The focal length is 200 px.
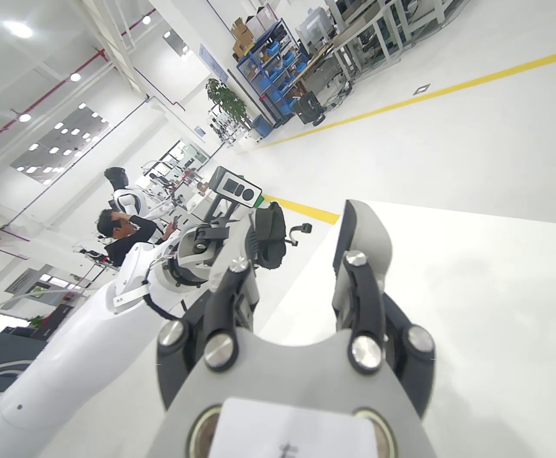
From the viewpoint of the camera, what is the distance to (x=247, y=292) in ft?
0.279

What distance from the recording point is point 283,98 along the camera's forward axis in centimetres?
449.8

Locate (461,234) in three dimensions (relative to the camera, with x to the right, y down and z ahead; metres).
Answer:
(0.287, 0.036, 0.333)

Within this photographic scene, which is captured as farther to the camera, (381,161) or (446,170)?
(381,161)

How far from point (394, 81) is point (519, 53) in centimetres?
126.8

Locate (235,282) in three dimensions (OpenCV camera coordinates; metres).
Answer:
(-0.025, 0.029, 0.080)

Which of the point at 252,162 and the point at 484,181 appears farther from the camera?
the point at 252,162

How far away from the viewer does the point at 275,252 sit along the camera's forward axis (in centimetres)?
17.3

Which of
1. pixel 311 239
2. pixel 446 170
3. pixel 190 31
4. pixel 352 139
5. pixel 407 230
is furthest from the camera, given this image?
pixel 190 31

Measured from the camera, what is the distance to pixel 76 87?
4952 mm

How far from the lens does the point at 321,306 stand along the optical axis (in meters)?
0.412

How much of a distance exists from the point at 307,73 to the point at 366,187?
3.309 m

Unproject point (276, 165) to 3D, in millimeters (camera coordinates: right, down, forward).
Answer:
(-310, -849, 3381)

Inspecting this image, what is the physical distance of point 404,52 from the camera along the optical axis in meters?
2.920

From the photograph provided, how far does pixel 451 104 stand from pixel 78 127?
793.7 centimetres

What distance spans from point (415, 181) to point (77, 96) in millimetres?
7910

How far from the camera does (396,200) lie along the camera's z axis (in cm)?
136.1

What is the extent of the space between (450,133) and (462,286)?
1.598m

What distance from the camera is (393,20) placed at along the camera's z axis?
9.216 ft

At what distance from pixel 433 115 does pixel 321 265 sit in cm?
188.8

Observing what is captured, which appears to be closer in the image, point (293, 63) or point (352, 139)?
point (352, 139)

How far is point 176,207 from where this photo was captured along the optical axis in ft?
8.094

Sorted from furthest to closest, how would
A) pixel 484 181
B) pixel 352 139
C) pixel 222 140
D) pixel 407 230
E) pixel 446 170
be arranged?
pixel 222 140, pixel 352 139, pixel 446 170, pixel 484 181, pixel 407 230
